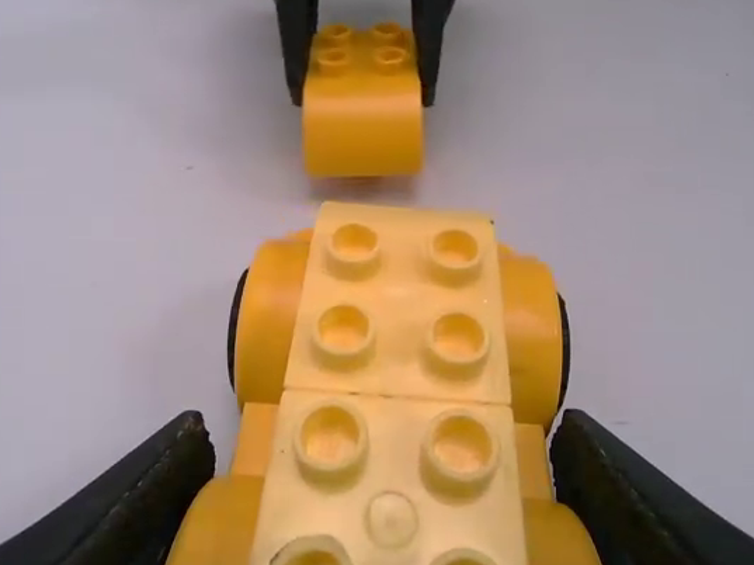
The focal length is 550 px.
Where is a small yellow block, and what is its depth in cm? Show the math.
Pixel: (362, 108)
Endpoints: (303, 99), (420, 99)
Size in pixels = 420 - 303 = 117 px
Physical size ≈ 3.1 cm
Depth = focal length * physical size / size in pixels = 550 * 3.1 / 117 = 14.6 cm
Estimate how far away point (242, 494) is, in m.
0.08
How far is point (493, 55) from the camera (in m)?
0.21
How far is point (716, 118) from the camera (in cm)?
18.5
